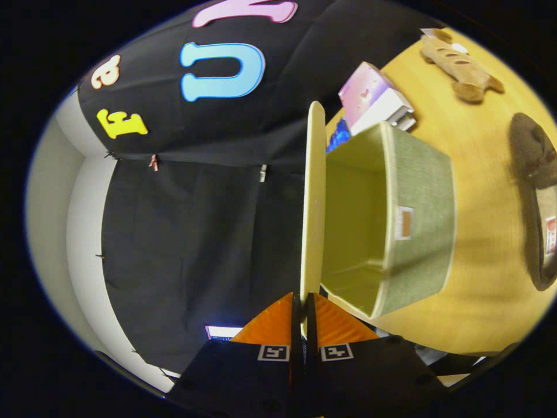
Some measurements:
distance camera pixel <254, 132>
34.4 in
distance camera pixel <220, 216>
38.1 in
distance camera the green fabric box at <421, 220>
7.5 in
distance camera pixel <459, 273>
7.6 in
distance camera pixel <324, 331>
3.2 in
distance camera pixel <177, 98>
22.0 in
